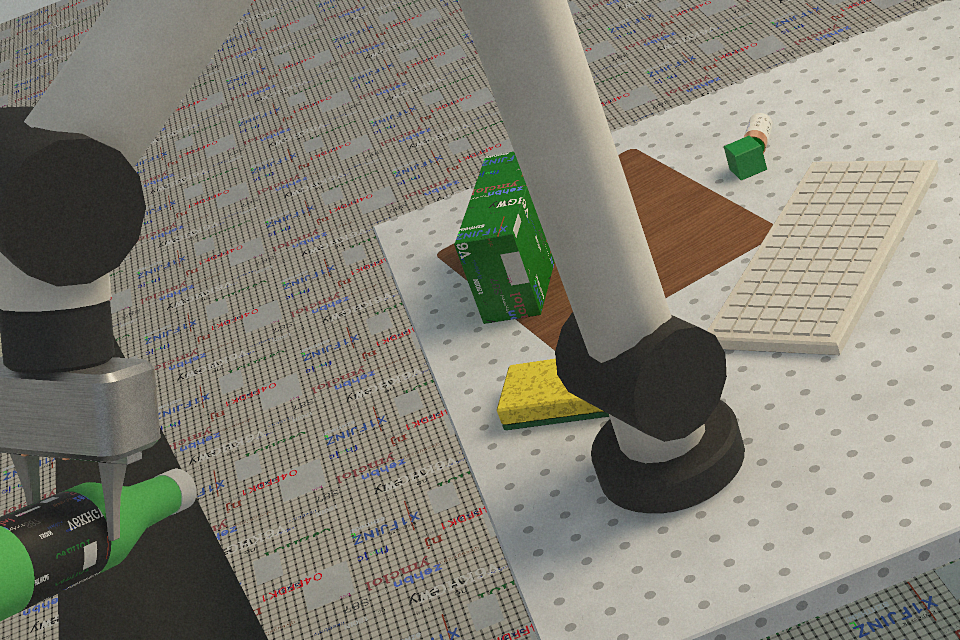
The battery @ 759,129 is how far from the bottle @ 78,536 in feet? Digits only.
3.2
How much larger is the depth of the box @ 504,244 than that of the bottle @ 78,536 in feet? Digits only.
1.8
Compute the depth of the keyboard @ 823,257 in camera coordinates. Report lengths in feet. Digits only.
5.3
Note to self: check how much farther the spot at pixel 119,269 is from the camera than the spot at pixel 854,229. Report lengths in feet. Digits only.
8.2
